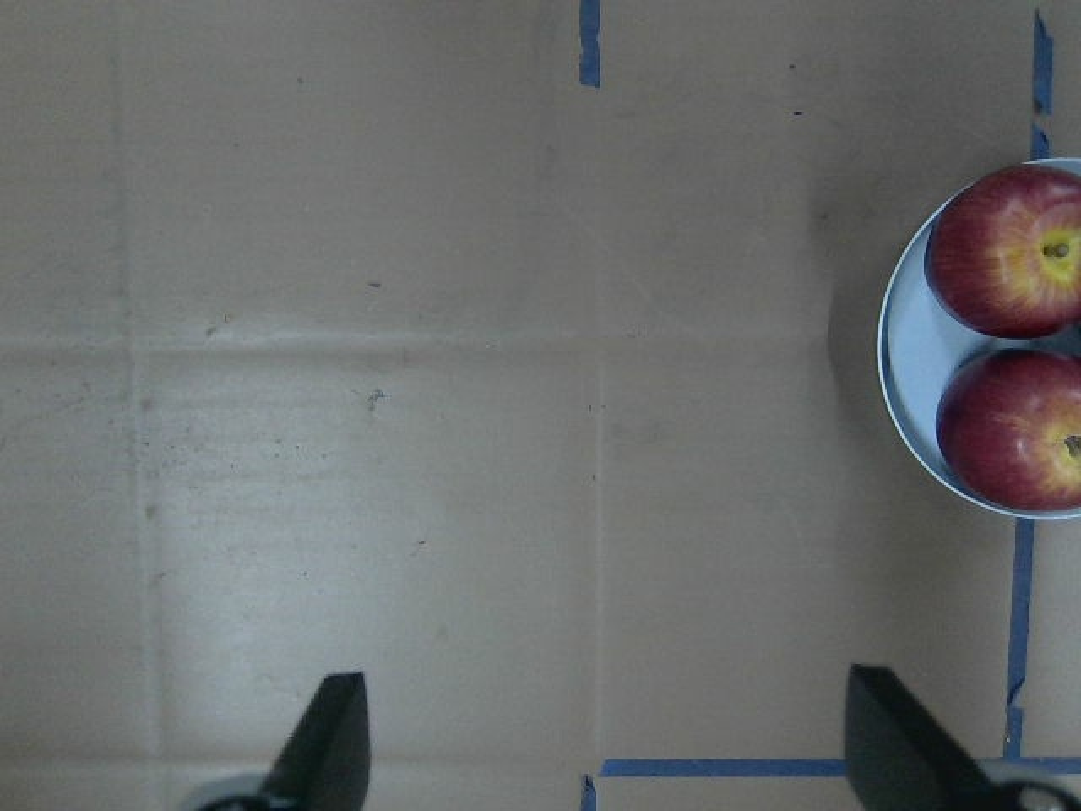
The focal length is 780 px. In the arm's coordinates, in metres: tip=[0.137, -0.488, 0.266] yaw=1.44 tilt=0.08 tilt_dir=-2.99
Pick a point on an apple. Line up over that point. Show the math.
Apple: pixel (1004, 245)
Where the gripper would land: (579, 503)
Offset right in the picture ≈ 0.187 m
Offset up in the picture ≈ 0.121 m
Picture right, in the arm's axes = (cos(yaw), sin(yaw)) = (cos(1.44), sin(1.44)) = (0.130, 0.991)
Picture up, in the arm's axes = (-sin(yaw), cos(yaw)) = (-0.991, 0.130)
Move = offset right * picture right + offset up * picture up = 0.187 * (0.130, 0.991) + 0.121 * (-0.991, 0.130) = (-0.096, 0.201) m
Goal = tip + move = (0.137, -0.488) + (-0.096, 0.201) = (0.041, -0.287) m
Distance to move = sqrt((-0.096)^2 + 0.201^2) = 0.223 m
Lined up already (within 0.02 m)? 0.223 >= 0.02, so no
